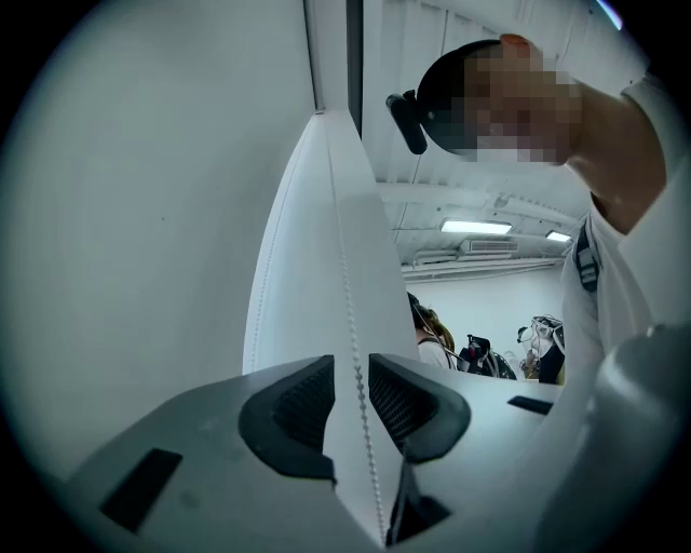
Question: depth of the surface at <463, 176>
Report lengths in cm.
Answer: approx. 132.7 centimetres

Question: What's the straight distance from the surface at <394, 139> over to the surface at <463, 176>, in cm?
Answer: approx. 87.2 centimetres

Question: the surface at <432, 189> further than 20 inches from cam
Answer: yes

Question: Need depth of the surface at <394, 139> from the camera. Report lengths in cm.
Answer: approx. 107.3 centimetres

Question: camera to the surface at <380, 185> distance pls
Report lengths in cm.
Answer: approx. 143.2 centimetres

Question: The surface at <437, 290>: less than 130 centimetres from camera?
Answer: no

